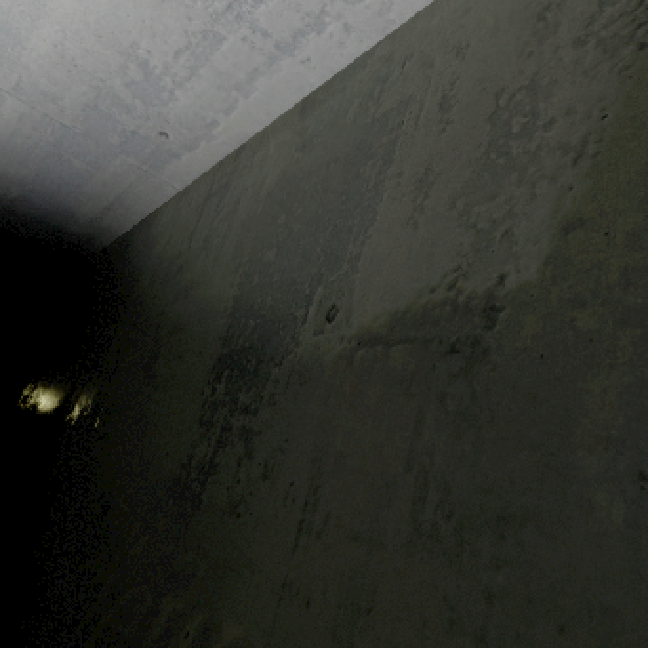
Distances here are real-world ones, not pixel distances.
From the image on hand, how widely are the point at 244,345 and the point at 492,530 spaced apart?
3.21 ft

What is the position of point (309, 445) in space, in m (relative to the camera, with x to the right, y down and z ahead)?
(-0.02, 0.24, 1.21)

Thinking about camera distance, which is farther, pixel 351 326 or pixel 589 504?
pixel 351 326

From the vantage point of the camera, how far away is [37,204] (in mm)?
3499

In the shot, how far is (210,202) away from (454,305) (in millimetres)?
1614

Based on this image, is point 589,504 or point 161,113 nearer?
point 589,504

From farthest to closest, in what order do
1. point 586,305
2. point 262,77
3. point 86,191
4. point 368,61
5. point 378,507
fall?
point 86,191, point 262,77, point 368,61, point 378,507, point 586,305

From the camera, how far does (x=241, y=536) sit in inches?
50.4

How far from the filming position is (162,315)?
2.32m

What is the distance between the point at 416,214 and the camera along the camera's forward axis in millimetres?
1243

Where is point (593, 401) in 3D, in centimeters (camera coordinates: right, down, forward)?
(34, 10, 74)

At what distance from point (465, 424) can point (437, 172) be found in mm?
577

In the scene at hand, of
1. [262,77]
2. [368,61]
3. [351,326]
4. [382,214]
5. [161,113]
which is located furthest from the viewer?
[161,113]

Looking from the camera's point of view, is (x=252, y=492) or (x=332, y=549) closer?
(x=332, y=549)

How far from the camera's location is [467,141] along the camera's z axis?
1200 millimetres

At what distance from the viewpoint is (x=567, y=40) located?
108 cm

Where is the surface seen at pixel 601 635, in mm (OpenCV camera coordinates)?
(298, 333, 628)

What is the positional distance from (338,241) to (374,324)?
34cm

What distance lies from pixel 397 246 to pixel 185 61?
129 cm

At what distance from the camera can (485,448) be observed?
0.86 m

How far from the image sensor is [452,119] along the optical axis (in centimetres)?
128

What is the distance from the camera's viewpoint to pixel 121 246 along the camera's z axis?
11.2ft

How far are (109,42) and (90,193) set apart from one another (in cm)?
119
